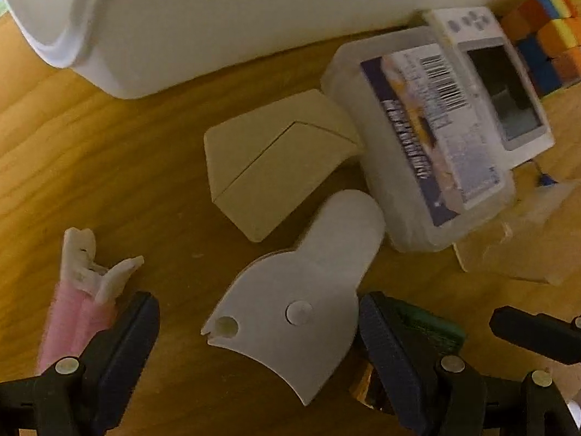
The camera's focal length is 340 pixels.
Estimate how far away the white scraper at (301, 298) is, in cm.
13.2
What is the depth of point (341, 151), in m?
0.12
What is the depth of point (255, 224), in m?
0.12
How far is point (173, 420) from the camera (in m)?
0.13
